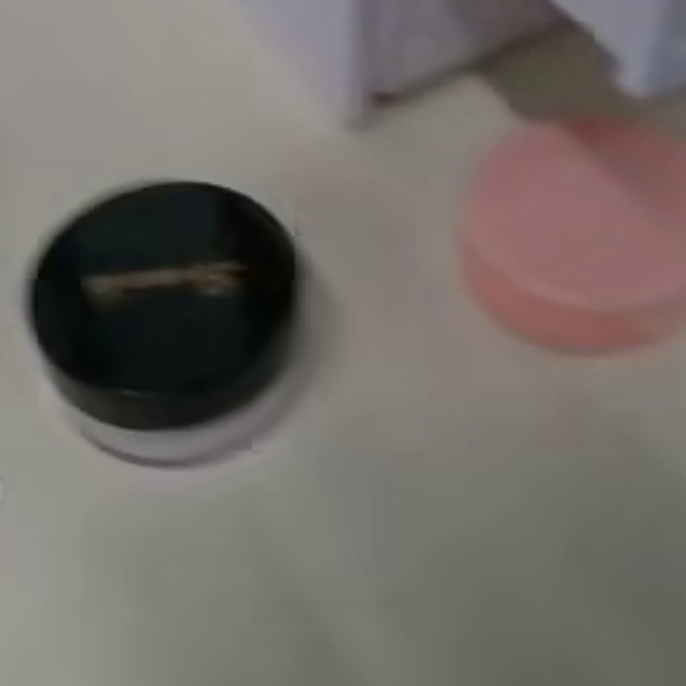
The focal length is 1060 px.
the compacts, width
2.0 in
